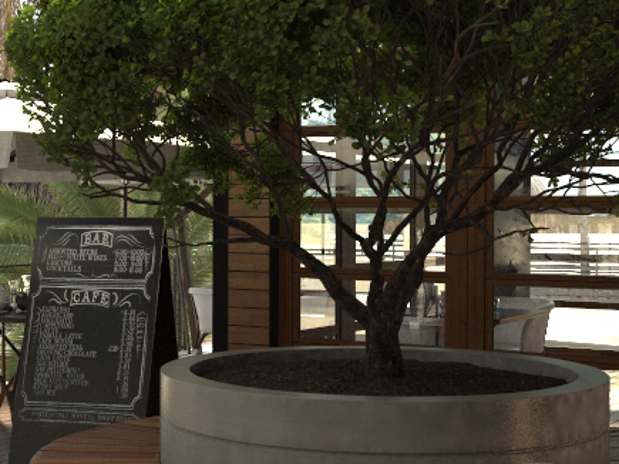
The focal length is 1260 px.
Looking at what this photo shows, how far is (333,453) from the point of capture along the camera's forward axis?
390 centimetres

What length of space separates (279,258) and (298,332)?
1.61 ft

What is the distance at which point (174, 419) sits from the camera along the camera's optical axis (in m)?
4.31

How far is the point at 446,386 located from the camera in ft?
14.3

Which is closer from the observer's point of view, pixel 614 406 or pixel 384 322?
pixel 384 322

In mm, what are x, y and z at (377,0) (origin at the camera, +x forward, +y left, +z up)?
(3296, -176, 602)

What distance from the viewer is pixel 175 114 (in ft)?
17.9

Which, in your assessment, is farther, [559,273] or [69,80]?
[559,273]

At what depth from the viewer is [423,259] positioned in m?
4.33

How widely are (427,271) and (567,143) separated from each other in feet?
7.86

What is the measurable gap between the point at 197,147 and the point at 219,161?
132mm

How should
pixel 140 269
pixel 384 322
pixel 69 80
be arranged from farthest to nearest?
pixel 140 269 > pixel 384 322 > pixel 69 80

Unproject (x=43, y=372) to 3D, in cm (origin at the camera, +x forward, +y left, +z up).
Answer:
(683, 146, -77)

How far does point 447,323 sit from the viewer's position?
7601mm

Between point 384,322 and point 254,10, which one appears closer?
point 254,10

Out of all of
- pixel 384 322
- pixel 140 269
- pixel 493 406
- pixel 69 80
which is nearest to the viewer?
pixel 69 80

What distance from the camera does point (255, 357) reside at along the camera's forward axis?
17.0 feet

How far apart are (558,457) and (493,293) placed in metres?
3.43

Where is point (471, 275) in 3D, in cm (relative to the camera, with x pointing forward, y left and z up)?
(751, -95, -25)

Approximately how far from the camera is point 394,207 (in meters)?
7.76

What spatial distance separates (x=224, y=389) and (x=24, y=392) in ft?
10.0

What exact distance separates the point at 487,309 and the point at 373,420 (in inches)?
146

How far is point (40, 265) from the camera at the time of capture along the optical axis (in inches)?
275
